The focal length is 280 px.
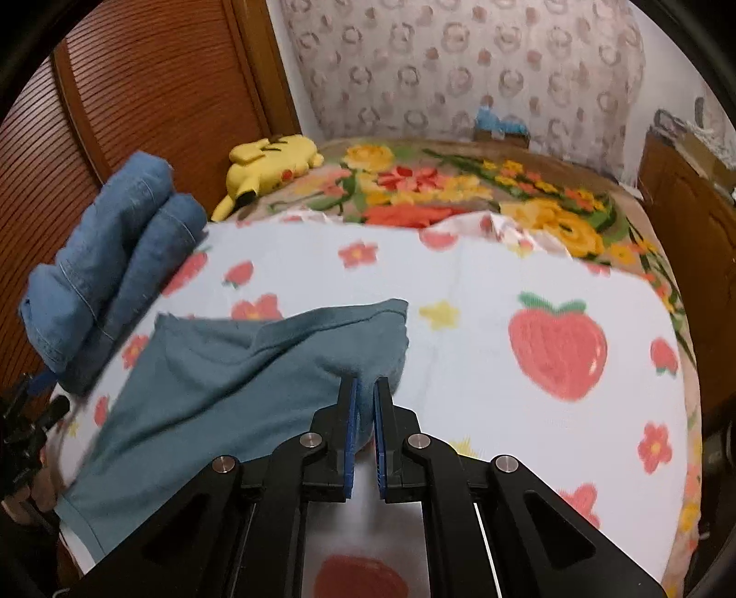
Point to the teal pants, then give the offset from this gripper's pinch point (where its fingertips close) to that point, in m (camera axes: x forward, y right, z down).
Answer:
(221, 373), offset (0.043, -0.090, -0.002)

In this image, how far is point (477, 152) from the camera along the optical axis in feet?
3.333

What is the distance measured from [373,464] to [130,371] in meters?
0.211

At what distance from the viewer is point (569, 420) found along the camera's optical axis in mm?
122

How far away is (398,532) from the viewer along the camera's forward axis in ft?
0.352

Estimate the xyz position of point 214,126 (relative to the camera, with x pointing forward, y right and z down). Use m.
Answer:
(0.806, -0.526, -0.687)

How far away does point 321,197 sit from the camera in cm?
87.1

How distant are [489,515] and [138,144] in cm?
103.2

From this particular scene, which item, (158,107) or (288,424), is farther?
(158,107)

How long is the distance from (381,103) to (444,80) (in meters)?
0.478

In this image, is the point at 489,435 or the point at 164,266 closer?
the point at 489,435

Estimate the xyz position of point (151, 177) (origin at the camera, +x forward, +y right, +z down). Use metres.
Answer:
(0.242, -0.233, -0.156)

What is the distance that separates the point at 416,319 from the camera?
7.31 inches

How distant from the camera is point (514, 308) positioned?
179 mm

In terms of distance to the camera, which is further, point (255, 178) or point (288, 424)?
point (255, 178)

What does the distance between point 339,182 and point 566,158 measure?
1.490m

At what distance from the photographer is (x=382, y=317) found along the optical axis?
181 millimetres

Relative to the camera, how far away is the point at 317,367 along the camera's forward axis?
16.4 centimetres
